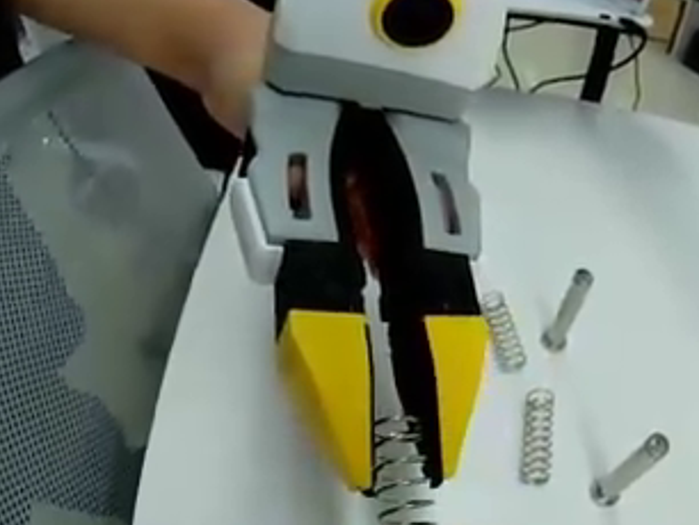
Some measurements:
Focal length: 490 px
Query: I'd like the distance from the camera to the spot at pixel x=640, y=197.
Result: 41.1cm
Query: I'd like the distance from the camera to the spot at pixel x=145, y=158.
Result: 32.1cm
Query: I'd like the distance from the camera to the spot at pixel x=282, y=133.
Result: 15.5cm
